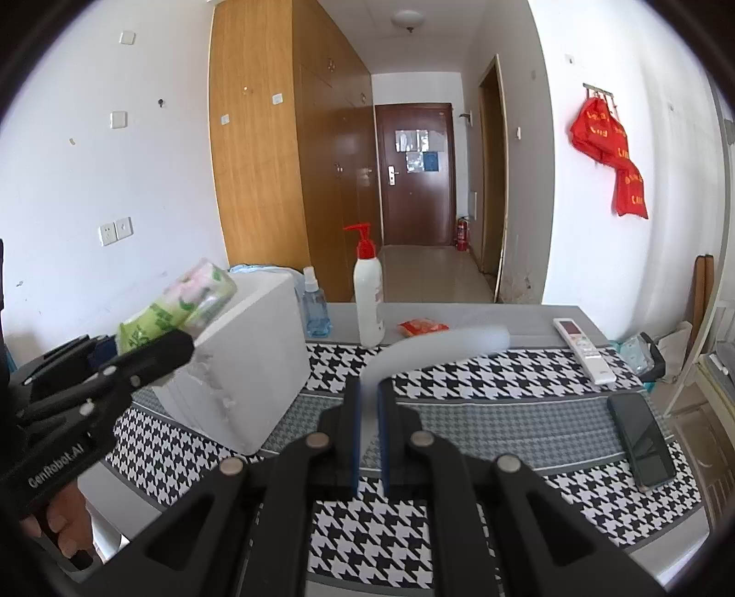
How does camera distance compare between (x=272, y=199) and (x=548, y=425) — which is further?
(x=272, y=199)

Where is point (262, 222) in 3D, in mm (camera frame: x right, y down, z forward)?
(-609, -513, 1478)

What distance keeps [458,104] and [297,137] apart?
288.9 centimetres

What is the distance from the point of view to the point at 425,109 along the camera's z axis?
2.96 m

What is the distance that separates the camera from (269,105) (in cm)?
113.7

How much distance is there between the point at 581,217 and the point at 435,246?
2786 millimetres

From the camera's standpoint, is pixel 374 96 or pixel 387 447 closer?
pixel 387 447

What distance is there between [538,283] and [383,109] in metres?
3.17

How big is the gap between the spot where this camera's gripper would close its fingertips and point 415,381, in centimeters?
27.2

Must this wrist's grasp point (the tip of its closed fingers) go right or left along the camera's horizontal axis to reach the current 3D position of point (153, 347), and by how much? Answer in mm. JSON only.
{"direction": "left", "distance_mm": 104}

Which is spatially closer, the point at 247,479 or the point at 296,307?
the point at 247,479

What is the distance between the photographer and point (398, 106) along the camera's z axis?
9.847 ft

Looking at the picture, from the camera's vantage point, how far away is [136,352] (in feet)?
0.32

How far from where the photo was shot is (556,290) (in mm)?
1220

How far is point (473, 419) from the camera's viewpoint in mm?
309

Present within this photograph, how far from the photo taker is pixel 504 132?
1.58 m

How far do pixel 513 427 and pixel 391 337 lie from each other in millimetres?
264

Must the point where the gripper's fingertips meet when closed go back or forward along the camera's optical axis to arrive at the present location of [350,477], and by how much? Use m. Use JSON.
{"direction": "back", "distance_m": 0.059}

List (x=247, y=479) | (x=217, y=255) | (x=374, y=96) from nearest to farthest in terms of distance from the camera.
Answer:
1. (x=247, y=479)
2. (x=217, y=255)
3. (x=374, y=96)

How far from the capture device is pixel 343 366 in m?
0.43

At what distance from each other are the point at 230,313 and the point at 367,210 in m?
2.93

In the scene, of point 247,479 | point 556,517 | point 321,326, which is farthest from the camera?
point 321,326

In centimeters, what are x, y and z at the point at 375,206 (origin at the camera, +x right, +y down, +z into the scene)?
(8.4, -132.0, 333.8)

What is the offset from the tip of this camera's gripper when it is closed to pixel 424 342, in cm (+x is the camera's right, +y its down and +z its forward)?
(2.5, -2.3, -0.1)

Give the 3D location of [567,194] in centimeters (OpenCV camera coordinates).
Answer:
(94.0, -55.4, 99.6)

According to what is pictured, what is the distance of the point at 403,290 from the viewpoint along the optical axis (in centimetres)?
252.3

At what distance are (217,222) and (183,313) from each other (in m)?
1.69
